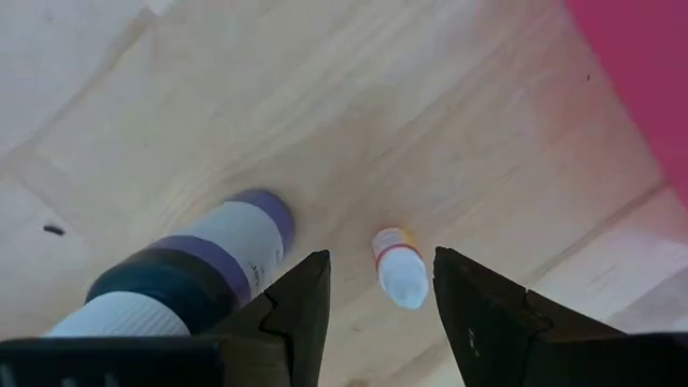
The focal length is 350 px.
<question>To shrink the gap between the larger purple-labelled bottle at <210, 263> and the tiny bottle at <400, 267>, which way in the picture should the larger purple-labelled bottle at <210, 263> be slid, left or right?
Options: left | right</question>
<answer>right</answer>
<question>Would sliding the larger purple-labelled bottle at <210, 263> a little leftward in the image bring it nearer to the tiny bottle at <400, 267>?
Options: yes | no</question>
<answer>no</answer>
